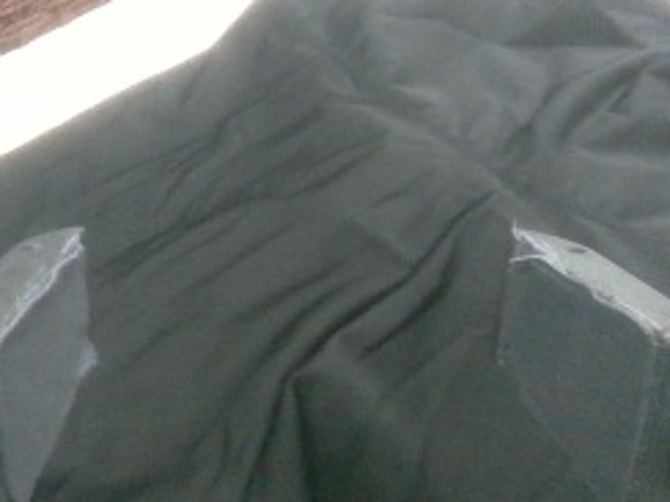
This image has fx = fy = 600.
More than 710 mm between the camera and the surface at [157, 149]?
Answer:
no
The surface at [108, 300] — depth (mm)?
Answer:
about 238 mm
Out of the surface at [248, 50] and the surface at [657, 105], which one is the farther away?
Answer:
the surface at [248, 50]
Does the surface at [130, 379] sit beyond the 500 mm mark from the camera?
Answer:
no
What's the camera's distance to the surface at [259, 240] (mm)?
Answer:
about 240 mm
